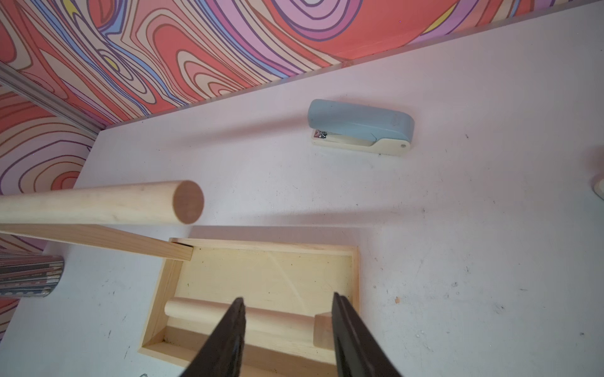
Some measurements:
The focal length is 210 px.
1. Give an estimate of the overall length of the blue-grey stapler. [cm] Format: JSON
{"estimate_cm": 14.4}
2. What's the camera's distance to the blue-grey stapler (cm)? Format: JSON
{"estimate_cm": 29.6}
